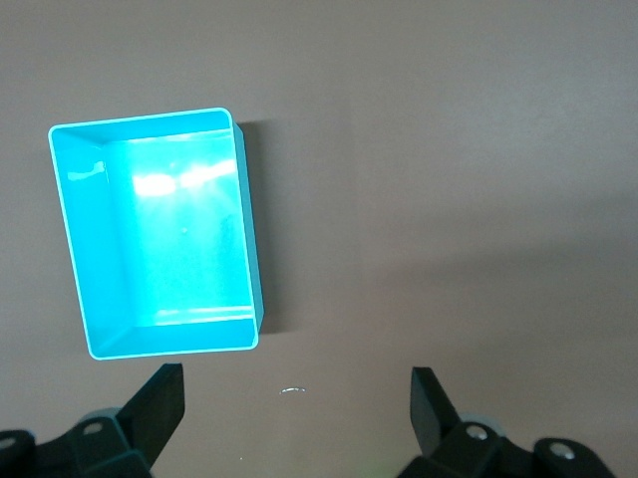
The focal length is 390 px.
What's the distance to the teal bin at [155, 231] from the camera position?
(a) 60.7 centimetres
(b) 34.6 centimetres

a

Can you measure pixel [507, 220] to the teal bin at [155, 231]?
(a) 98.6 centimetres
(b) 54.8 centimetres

b

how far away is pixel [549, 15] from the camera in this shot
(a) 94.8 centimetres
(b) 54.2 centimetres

b

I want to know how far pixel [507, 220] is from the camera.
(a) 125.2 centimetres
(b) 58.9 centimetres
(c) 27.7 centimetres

b

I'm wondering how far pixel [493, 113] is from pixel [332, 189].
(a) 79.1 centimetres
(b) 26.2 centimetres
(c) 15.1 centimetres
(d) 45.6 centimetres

b

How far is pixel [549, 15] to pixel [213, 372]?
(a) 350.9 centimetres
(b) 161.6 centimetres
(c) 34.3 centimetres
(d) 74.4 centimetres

d

